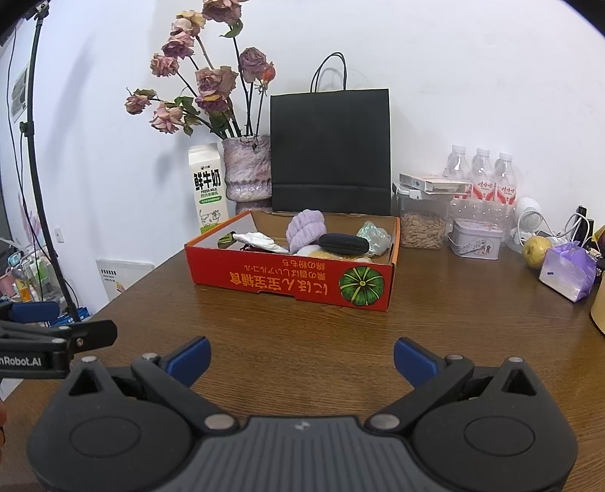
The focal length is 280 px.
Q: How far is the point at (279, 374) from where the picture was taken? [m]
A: 0.278 m
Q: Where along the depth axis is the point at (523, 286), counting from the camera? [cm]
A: 39.3 cm
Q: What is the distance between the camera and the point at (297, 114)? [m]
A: 0.511 m
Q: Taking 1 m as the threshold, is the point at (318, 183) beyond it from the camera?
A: no
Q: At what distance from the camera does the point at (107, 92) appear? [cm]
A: 67.5 cm
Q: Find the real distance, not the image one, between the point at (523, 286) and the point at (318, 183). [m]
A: 0.452 m
